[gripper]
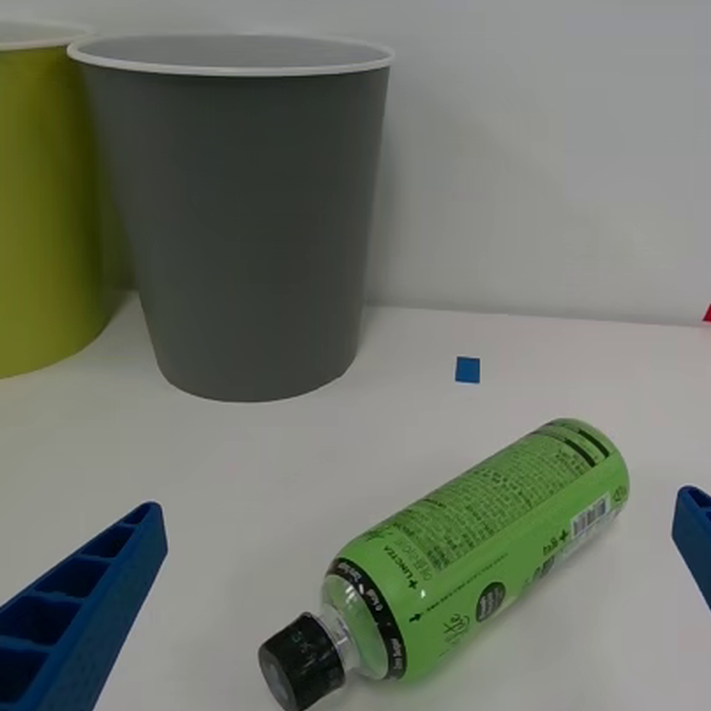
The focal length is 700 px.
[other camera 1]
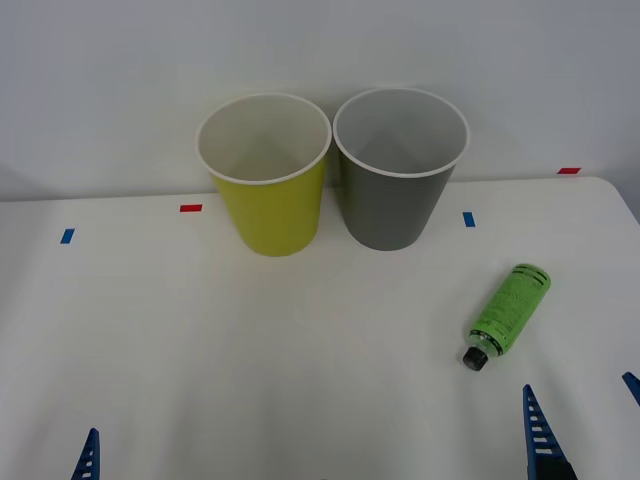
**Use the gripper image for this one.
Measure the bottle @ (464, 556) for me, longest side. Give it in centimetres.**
20.4

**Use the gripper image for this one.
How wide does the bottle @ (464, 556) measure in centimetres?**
6.1

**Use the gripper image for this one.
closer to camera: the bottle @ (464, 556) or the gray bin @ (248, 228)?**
bottle

